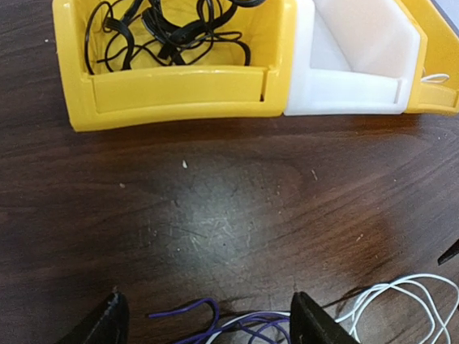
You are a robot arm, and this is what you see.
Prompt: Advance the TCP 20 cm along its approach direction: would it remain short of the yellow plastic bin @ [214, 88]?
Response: no

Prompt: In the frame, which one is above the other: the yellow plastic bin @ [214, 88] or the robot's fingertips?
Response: the yellow plastic bin @ [214, 88]

